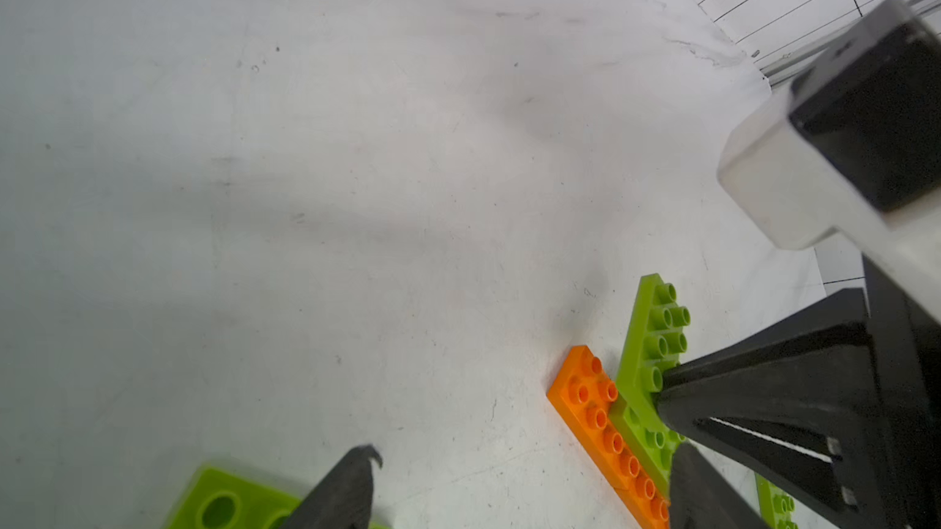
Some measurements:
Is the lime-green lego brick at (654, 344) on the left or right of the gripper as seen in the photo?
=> right
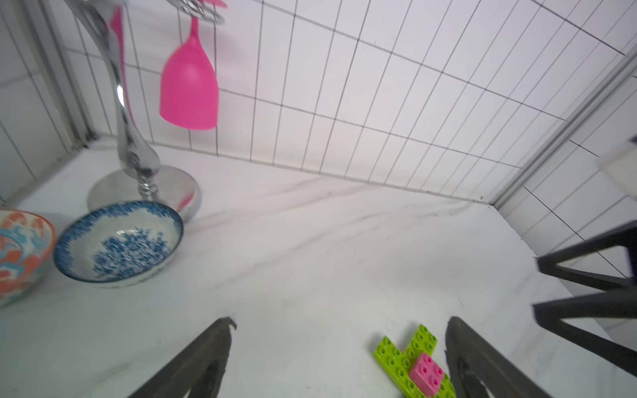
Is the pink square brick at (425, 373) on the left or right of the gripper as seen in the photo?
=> right
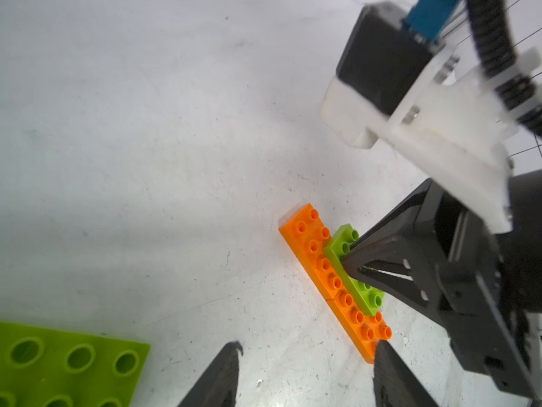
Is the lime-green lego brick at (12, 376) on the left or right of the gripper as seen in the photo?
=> left
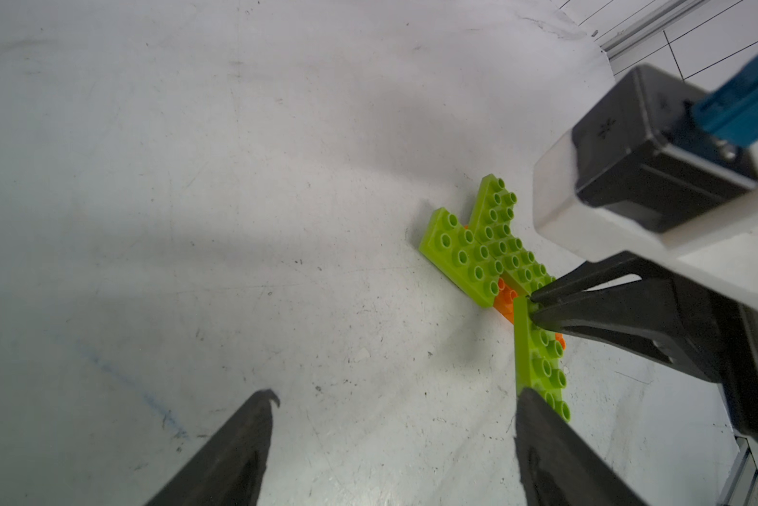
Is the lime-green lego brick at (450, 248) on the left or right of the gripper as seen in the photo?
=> right
